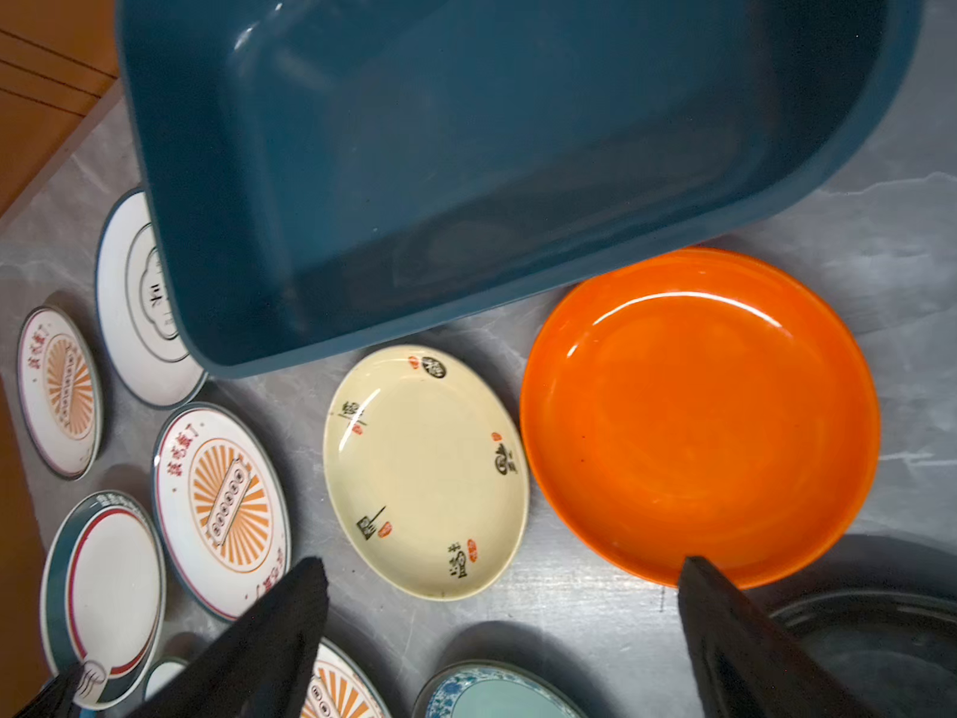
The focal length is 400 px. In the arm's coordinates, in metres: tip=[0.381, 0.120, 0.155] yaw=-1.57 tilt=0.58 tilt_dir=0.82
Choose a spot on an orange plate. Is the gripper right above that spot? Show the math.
Orange plate: at (703, 422)
Spot straight below the gripper: (607, 427)
Error right in the image: about 0.047 m
Error up in the image: about 0.007 m
Image right, in the arm's axes = (cos(yaw), sin(yaw)) = (cos(-1.57), sin(-1.57)) = (0.001, -1.000)
Image up, in the arm's axes = (-sin(yaw), cos(yaw)) = (1.000, 0.001)
Move = error right * image right + error up * image up = 0.047 * (0.001, -1.000) + 0.007 * (1.000, 0.001) = (0.007, -0.047) m
New position = tip + move = (0.381, 0.120) + (0.007, -0.047) = (0.388, 0.073) m
Length of the move = sqrt(0.007^2 + (-0.047)^2) = 0.048 m
Lined up (within 0.02 m)? 0.048 >= 0.02, so no
